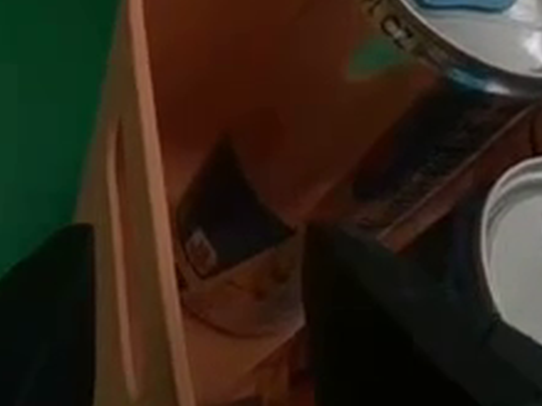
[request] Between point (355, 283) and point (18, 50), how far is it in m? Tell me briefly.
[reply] Straight-line distance, point (18, 50) to point (355, 283): 0.224 meters.
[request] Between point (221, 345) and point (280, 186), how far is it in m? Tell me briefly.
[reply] Straight-line distance, point (280, 186) to point (221, 345): 0.065 meters.
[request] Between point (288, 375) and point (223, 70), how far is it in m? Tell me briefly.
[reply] Straight-line distance, point (223, 70) to point (288, 375): 0.104 meters.
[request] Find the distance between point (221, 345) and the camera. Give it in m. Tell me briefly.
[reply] The estimated depth of point (221, 345) from the camera is 0.245 meters.
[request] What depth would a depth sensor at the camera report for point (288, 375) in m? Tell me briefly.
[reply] Point (288, 375) lies at roughly 0.170 meters from the camera.
